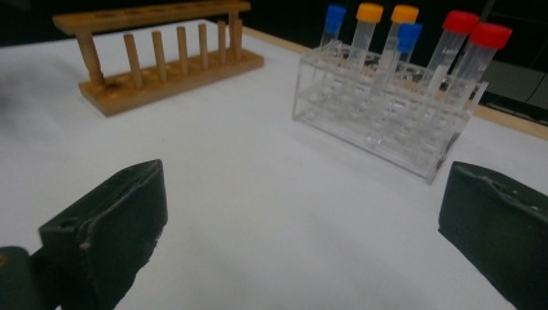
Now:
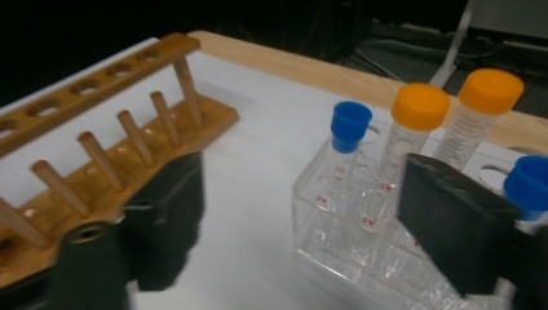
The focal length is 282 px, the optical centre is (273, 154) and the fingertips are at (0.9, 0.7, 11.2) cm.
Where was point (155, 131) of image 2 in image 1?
[213, 57]
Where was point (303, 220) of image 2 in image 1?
[304, 85]
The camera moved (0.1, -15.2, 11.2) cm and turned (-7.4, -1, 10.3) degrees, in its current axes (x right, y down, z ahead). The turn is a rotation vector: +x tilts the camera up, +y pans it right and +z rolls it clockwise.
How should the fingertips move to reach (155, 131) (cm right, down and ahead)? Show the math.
Match in image 1: (213, 57)
Lens distortion: small
Without the rotation = (213, 57) rotated by (7.4, 1, -10.3) degrees = (195, 28)
Parallax in y = 28 − 131 = -103 px
Pixels from centre = 28 − 154 = -126 px
Depth = (focal length × move down − pixels from centre × move ahead) ÷ parallax = (282 × (-15.2) − (-126) × 11.2) ÷ (-103) = (-4286.4 − (-1411.2)) ÷ (-103) = -2875.2 ÷ (-103) = 27.9 cm
Right of the camera = (x − centre x) × depth ÷ focal length = (155 − 273) × 27.9 ÷ 282 = -11.7 cm
Down from the camera = (y − centre y) × depth ÷ focal length = (131 − 154) × 27.9 ÷ 282 = -2.3 cm
From the fingertips = (right, down, depth) − fingertips = (-11.7, -2.3, 27.9) − (0.9, 0.7, 11.2) = (-12.6, -3.0, 16.7) cm
Would the fingertips close on that exact spot? no
